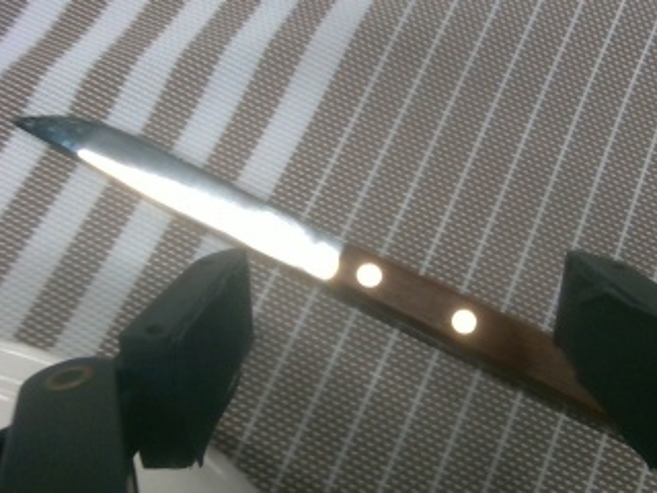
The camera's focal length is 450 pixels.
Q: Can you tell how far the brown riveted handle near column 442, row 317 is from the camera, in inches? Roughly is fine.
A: Its depth is about 5 inches.
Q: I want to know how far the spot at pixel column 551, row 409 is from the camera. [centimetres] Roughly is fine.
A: The depth is 12 centimetres.
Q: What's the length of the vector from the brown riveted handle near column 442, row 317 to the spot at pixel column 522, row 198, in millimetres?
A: roughly 48 millimetres
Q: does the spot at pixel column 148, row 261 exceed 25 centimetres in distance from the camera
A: No
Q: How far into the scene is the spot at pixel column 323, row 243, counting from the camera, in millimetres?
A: Looks like 136 millimetres.
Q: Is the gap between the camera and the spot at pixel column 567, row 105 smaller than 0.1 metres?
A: No
